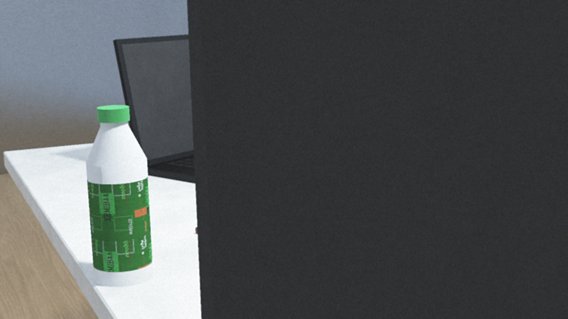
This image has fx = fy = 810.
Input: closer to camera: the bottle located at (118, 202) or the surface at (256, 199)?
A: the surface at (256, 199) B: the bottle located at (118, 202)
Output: A
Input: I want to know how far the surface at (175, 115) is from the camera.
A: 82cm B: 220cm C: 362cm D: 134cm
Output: D
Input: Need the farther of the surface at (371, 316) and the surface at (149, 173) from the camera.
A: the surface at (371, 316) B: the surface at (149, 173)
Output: B
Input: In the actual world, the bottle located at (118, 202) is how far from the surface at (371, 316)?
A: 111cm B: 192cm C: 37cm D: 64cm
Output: C
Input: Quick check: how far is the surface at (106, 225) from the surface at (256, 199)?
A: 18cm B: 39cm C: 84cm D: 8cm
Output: B
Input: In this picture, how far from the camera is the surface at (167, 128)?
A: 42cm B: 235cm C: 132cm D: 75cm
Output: C
